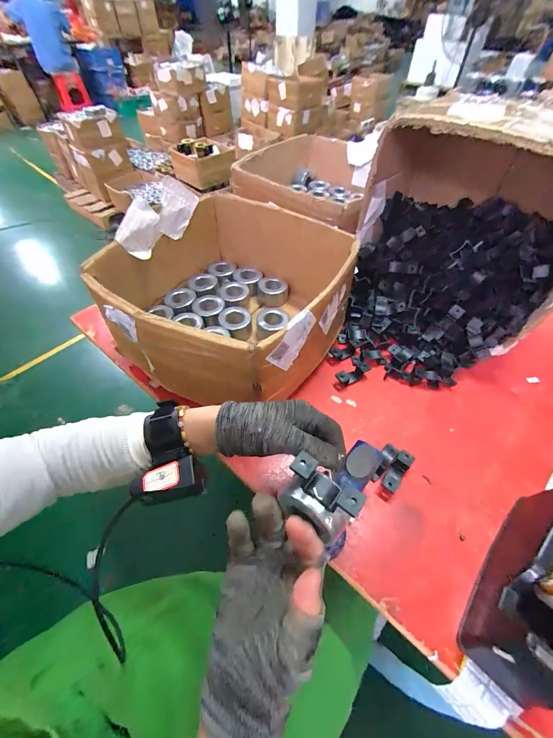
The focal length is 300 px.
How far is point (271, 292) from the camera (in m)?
0.62
